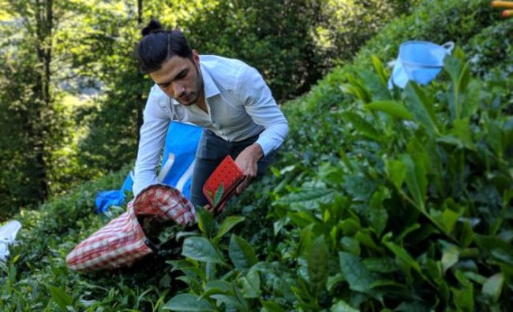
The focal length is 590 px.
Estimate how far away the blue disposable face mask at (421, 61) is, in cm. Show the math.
Edges: (388, 88), (453, 42)
True size ≈ 42.2 cm
Size in pixels = √((453 - 388)² + (88 - 42)²) = 80 px
Distance from the camera = focal length × true size / size in pixels = 590 × 42.2 / 80 = 311.2 cm
